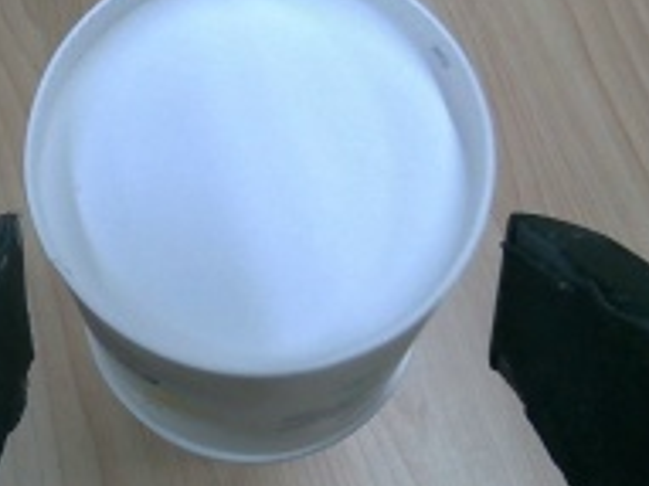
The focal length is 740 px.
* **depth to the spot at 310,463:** 10.0 in
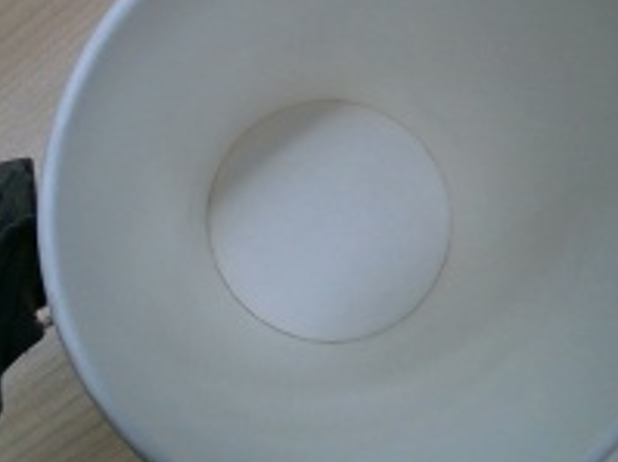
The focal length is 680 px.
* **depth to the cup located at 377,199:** 6.0 in
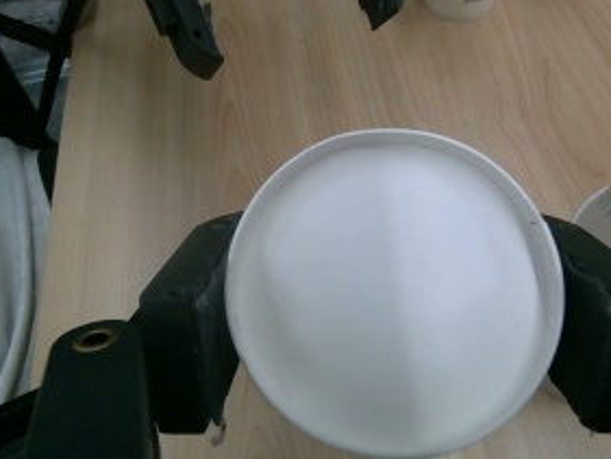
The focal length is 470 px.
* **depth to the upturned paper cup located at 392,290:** 3.0 in
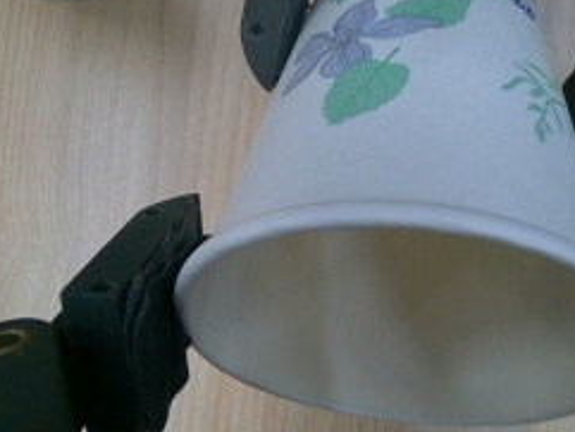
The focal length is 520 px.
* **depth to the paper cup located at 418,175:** 2.2 in
